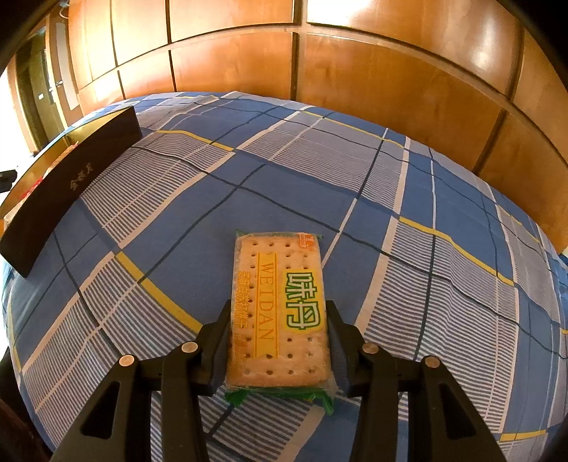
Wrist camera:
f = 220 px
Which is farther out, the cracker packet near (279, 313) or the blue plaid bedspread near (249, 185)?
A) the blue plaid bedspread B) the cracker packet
A
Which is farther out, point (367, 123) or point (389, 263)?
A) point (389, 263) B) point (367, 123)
B
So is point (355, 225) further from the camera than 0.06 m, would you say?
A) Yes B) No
A
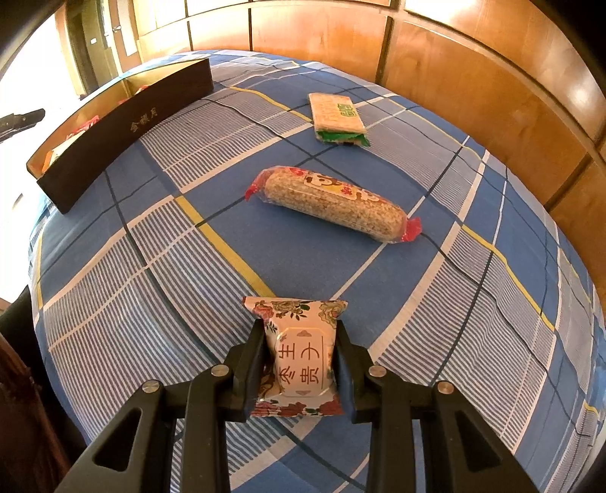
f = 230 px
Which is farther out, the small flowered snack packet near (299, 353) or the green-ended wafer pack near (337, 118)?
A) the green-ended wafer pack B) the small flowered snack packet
A
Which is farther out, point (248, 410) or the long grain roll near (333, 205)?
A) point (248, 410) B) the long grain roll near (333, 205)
B
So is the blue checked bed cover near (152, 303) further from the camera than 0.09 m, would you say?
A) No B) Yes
B
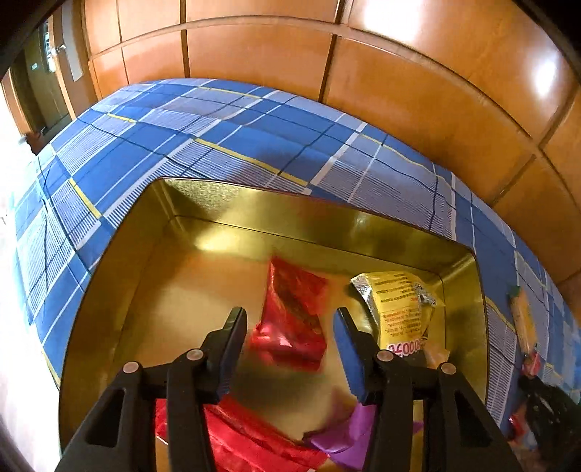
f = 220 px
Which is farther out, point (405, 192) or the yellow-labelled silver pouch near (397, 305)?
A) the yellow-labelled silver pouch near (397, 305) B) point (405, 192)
B
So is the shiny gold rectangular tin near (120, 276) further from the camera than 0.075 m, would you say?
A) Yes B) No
A
